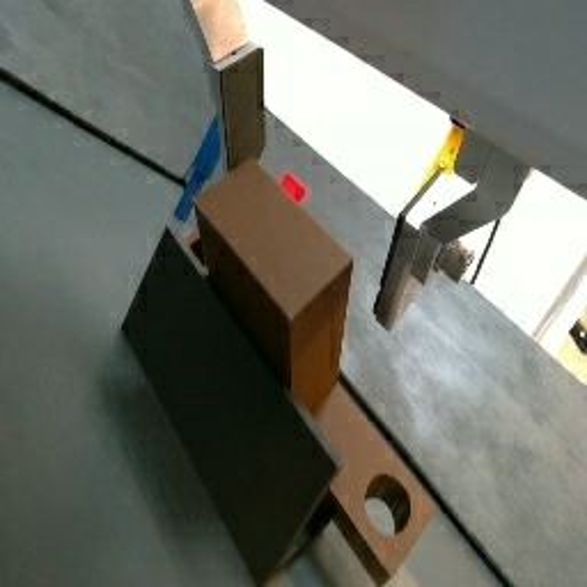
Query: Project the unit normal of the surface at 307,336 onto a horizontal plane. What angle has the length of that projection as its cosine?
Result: 0°
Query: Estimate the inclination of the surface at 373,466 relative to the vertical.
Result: 41°
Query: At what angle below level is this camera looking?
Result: 11°
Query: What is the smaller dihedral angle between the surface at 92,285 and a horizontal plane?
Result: 0°
